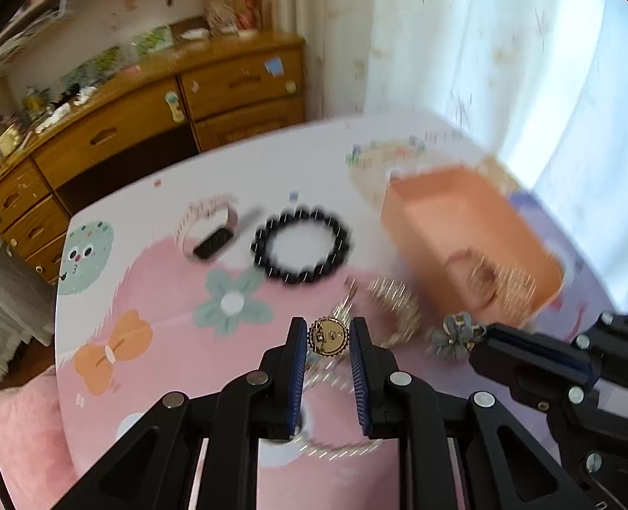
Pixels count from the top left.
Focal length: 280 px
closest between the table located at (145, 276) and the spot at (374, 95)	the table located at (145, 276)
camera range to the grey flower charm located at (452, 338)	10.1 cm
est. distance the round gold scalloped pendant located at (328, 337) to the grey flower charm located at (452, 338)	5.9 cm
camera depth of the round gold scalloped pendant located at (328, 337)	13.2 cm
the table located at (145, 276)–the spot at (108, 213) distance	15.0 cm
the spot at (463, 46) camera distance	30.1 cm
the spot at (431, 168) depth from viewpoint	33.5 cm
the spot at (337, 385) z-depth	19.1 cm
